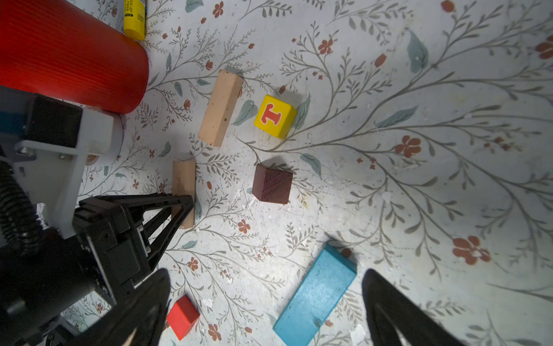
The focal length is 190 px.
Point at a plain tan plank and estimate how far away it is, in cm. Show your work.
Pixel: (229, 82)
Opposite edges: (208, 104), (232, 112)
Size in the image = √((232 − 208)² + (112 − 104)²) = 25 px
True size ≈ 2.8 cm
Distance from the camera = focal length × true size ÷ size in the image = 190 × 2.8 ÷ 25 = 21.3 cm
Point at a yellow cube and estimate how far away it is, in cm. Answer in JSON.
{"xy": [275, 117], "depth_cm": 17.5}
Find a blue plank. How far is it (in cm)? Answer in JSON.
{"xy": [333, 272], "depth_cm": 15.6}
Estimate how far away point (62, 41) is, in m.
0.20
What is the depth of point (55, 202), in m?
0.14
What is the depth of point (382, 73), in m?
0.16
